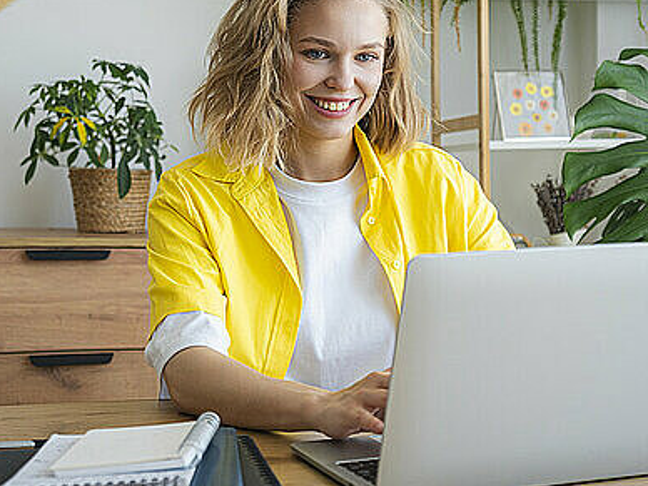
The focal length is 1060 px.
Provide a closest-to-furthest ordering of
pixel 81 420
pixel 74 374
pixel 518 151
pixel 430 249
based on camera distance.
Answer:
1. pixel 81 420
2. pixel 430 249
3. pixel 74 374
4. pixel 518 151

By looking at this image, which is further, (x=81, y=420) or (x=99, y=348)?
(x=99, y=348)

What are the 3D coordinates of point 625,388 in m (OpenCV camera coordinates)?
(0.29, 0.14, 1.02)

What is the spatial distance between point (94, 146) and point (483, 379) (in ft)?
6.98

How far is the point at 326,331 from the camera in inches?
62.8

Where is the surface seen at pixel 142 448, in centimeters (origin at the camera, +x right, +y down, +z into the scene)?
(-17, 19, 98)

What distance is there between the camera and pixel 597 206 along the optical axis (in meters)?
2.03

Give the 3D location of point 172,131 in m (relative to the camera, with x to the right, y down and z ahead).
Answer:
(-0.46, -0.34, 3.22)

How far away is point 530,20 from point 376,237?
1773 mm

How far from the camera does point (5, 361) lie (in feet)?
9.04

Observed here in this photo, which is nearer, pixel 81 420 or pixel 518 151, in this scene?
pixel 81 420

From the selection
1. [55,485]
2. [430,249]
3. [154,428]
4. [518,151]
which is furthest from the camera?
[518,151]

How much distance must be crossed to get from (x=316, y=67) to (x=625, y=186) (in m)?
0.78

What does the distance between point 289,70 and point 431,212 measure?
32 centimetres

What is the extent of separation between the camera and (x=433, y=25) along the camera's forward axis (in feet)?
10.0

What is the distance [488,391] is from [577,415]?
0.34ft

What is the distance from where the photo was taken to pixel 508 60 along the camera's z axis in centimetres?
326

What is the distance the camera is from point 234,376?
1.33m

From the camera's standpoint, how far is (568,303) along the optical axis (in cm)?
97

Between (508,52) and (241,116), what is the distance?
1.83 m

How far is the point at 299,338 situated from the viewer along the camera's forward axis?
1584 mm

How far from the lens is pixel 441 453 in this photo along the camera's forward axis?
969mm

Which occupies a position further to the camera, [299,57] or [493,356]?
[299,57]
